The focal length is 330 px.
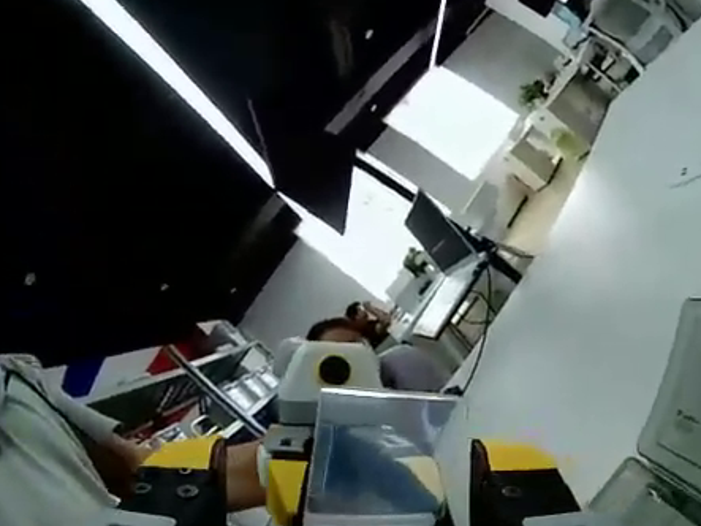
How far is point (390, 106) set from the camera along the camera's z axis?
471.4cm

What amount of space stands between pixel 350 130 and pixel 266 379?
133.23 inches

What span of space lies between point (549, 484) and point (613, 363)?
13.37 inches

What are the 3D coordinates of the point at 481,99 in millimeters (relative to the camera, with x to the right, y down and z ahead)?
(2024, -2559, 4437)

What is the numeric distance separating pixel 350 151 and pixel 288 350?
0.605 meters

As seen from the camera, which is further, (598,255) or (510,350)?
(510,350)

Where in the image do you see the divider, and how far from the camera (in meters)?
[367,485], 0.094 meters

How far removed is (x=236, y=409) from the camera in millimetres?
1927

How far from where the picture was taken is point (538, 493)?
6.0 cm

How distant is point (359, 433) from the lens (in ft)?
0.327

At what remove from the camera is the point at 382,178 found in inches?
41.35

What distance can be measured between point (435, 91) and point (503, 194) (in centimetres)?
190.7

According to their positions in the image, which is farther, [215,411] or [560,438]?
[215,411]

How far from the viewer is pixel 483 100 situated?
14.536 feet

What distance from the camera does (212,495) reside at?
64 mm

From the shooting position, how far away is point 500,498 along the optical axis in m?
0.061

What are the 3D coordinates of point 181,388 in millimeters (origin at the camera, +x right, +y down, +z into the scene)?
(-1142, 832, 1927)

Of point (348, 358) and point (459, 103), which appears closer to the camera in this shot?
point (348, 358)
